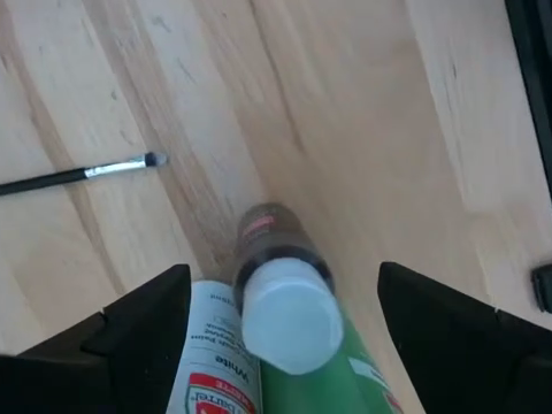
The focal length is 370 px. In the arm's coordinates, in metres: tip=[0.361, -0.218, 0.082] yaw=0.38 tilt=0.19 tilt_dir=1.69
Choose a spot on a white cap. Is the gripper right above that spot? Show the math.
White cap: pixel (292, 328)
Spot straight below the gripper: (282, 275)
Gap right in the image ≈ 0.000 m
Gap up in the image ≈ -0.009 m
Image right, in the arm's axes = (cos(yaw), sin(yaw)) = (cos(0.38), sin(0.38)) = (0.929, 0.371)
Image up, in the arm's axes = (-sin(yaw), cos(yaw)) = (-0.371, 0.929)
Move = gap right × image right + gap up × image up = 0.000 × (0.929, 0.371) + (-0.009) × (-0.371, 0.929) = (0.003, -0.008) m
Target = tip + move = (0.361, -0.218) + (0.003, -0.008) = (0.364, -0.226) m
Length of the move = √(0.003² + (-0.008)²) = 0.009 m
Lined up (within 0.02 m)? 0.009 < 0.02, so yes
